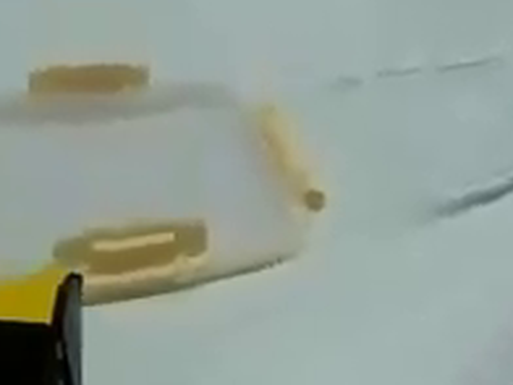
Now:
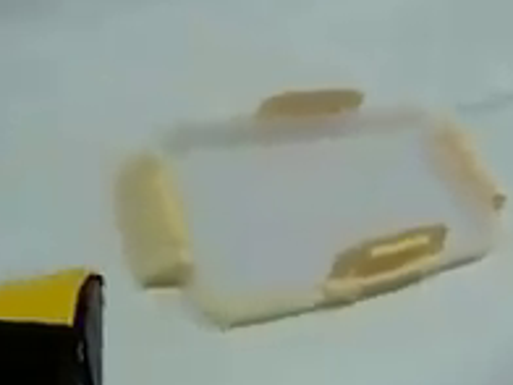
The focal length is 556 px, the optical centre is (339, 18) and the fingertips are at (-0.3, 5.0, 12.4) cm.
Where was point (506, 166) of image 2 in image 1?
[344, 154]
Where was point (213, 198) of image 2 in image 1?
out of view
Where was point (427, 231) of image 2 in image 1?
[172, 228]
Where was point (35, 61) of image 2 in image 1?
out of view
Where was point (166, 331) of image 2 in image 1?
out of view
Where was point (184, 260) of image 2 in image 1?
out of view
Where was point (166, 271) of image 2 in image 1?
out of view
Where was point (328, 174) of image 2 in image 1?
[106, 157]
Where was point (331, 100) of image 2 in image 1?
[107, 76]
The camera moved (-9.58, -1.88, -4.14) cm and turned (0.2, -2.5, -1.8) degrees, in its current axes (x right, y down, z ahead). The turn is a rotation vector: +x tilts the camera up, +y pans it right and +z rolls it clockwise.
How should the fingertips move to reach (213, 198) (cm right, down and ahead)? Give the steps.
Match in image 1: out of view, so can't triangulate
Depth by eye ≈ 25.2 cm
Right of the camera ≈ -6.0 cm
Down from the camera ≈ 8.6 cm
From the fingertips = (right, down, depth) - fingertips = (-6.0, 8.6, 25.2) - (-0.3, 5.0, 12.4) = (-5.7, 3.6, 12.8) cm
Between the fingers? no
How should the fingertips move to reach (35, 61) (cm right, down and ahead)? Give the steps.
Match in image 1: out of view, so can't triangulate
Depth by eye ≈ 28.0 cm
Right of the camera ≈ -17.2 cm
Down from the camera ≈ 2.4 cm
From the fingertips = (right, down, depth) - fingertips = (-17.2, 2.4, 28.0) - (-0.3, 5.0, 12.4) = (-16.9, -2.6, 15.6) cm
Between the fingers? no
